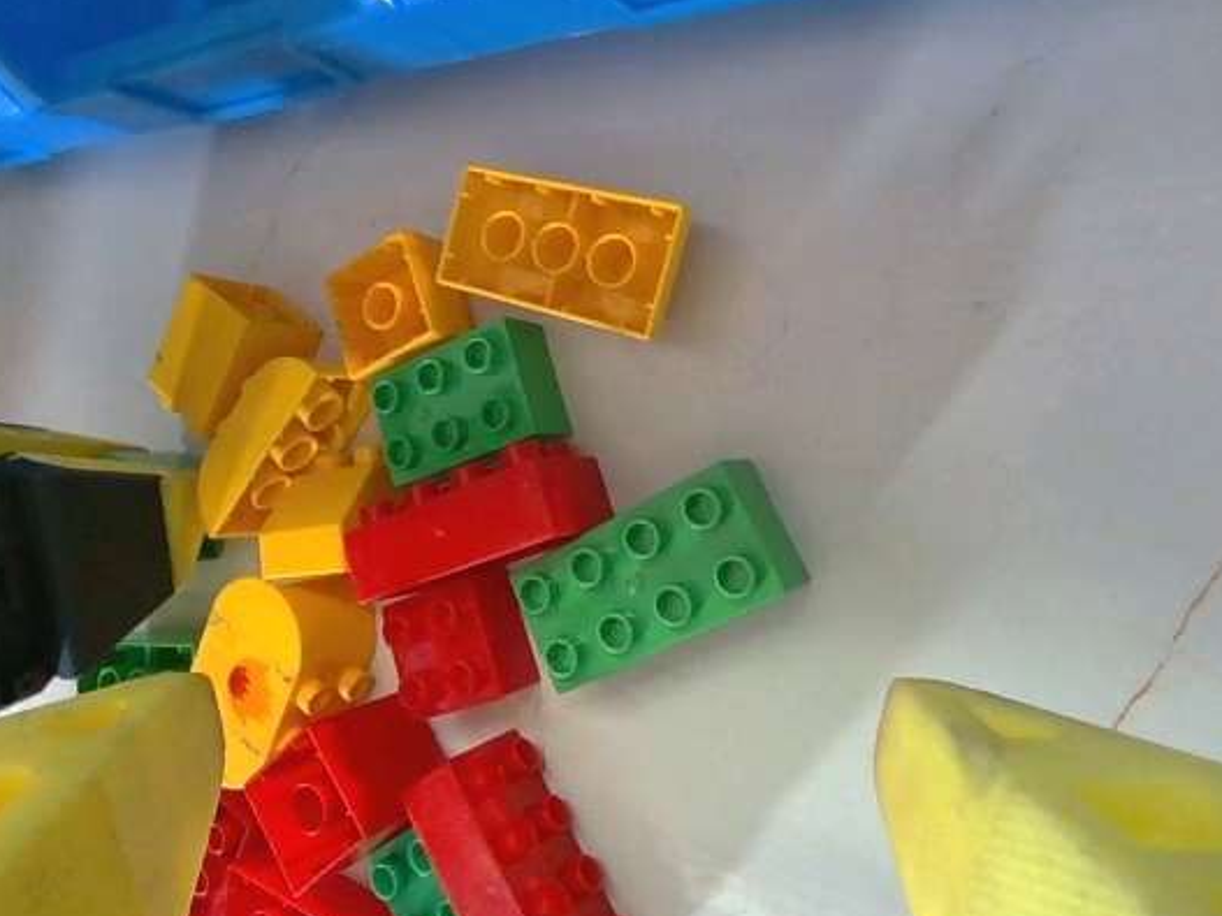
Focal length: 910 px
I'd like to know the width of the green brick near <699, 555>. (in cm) It's about 3.1 centimetres across.
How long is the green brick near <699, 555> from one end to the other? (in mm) I'd put the green brick near <699, 555> at 66 millimetres.
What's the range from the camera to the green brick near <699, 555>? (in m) Estimated at 0.202 metres.
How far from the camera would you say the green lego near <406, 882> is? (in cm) 23.7 centimetres from the camera.
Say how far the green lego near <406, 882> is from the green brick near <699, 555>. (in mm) About 121 millimetres.
